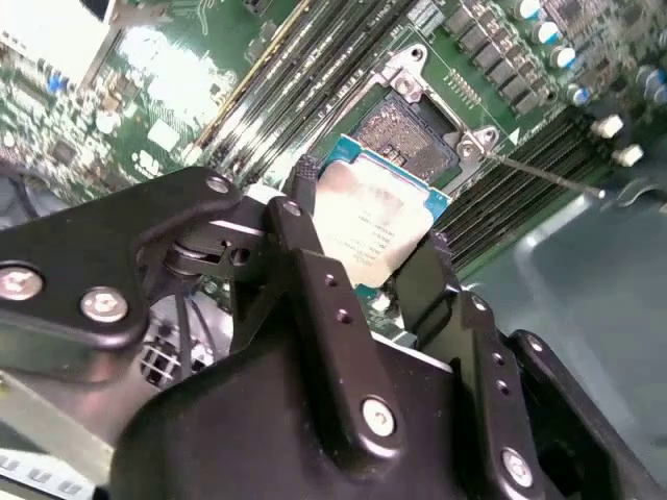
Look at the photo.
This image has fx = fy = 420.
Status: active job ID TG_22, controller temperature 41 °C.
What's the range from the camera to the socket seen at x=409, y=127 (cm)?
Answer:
Roughly 20.6cm.
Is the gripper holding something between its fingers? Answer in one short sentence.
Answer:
Yes, it is holding a computer chip.
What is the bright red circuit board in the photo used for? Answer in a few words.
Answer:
The circuit board is green, not red.
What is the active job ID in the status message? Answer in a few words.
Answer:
The job ID is TG_22.
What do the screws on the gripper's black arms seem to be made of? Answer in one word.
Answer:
Metal
